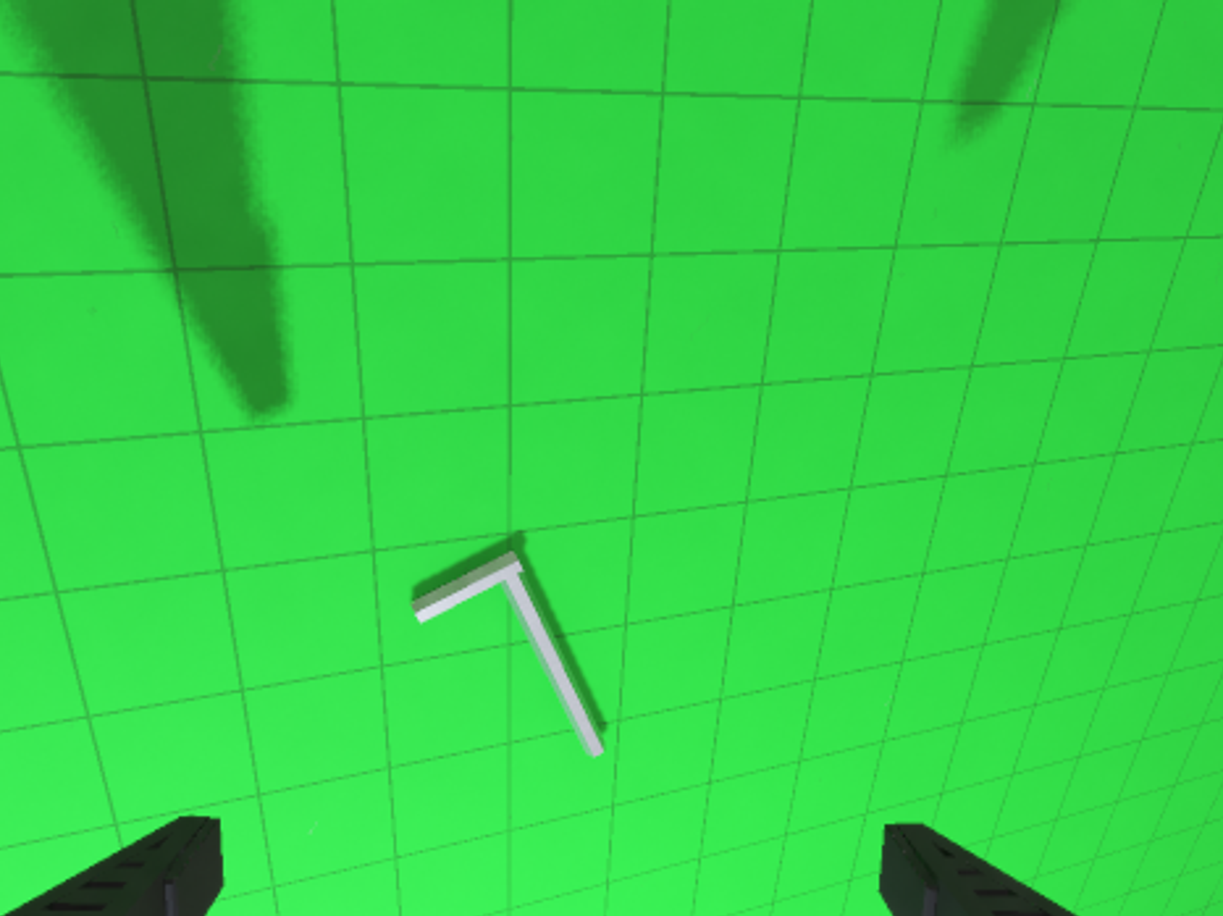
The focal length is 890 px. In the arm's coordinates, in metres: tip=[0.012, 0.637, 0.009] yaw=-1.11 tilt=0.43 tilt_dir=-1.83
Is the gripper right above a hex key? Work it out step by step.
Hex key: at (534, 631)
Spot straight below the gripper: (455, 617)
Offset right in the image ≈ 0.017 m
Offset up in the image ≈ -0.004 m
Image right, in the arm's axes = (cos(yaw), sin(yaw)) = (cos(-1.11), sin(-1.11)) = (0.445, -0.896)
Image up, in the arm's axes = (-sin(yaw), cos(yaw)) = (0.896, 0.445)
Move = offset right × image right + offset up × image up = 0.017 × (0.445, -0.896) + (-0.004) × (0.896, 0.445) = (0.004, -0.017) m
New position = tip + move = (0.012, 0.637) + (0.004, -0.017) = (0.016, 0.620) m
Length of the move = √(0.004² + (-0.017)²) = 0.017 m
Lined up (within 0.02 m)? 0.017 < 0.02, so yes
